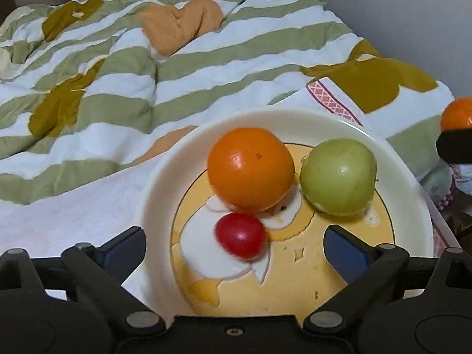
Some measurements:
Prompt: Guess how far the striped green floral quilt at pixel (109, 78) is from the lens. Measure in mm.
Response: Approximately 554 mm

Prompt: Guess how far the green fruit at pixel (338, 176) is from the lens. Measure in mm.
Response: Approximately 189 mm

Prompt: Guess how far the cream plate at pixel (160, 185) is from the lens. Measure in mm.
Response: Approximately 213 mm

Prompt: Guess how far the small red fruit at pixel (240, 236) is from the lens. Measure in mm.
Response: Approximately 191 mm

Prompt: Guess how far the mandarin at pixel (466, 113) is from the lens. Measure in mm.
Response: Approximately 128 mm

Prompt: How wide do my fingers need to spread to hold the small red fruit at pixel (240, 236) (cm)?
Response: Approximately 3.4 cm

